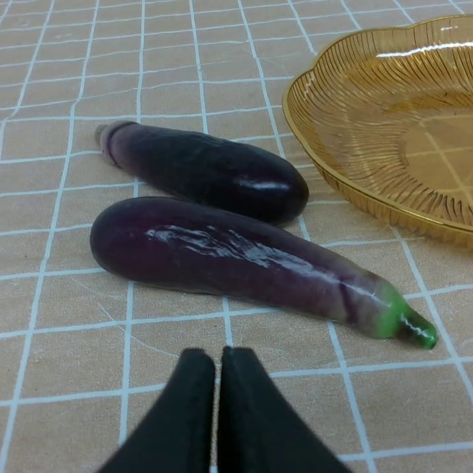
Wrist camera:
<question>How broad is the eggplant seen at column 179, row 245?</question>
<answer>1.5 inches.</answer>
